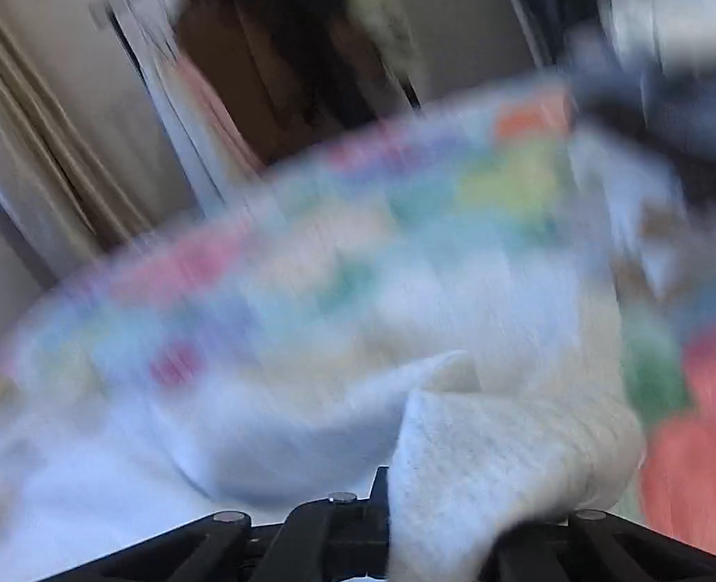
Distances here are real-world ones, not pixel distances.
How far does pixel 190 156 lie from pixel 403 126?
1.836 feet

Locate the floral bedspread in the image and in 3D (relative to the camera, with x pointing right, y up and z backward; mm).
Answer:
[342,241], at (-13, 43, -445)

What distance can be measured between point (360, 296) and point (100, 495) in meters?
0.22

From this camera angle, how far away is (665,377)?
18.2cm

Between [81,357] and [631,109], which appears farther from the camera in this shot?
[81,357]

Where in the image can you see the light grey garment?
[487,459]

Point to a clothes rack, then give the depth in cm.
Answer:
(272, 32), 94.8 cm

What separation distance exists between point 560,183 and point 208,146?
2.754 ft

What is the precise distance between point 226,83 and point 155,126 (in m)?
0.55

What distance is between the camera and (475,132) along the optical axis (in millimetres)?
552

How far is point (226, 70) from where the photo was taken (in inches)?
39.18

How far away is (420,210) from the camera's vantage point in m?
0.43

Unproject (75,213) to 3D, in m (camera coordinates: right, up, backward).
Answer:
(-0.789, 0.237, -1.293)

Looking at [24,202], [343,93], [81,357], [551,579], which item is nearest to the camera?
[551,579]

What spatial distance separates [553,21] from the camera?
83.7cm

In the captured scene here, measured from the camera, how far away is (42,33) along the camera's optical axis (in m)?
1.26

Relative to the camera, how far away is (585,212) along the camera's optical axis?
308mm

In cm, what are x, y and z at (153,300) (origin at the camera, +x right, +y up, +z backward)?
(-23.8, -0.5, -57.4)

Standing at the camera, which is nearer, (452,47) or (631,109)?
(631,109)

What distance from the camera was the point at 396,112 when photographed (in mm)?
1037
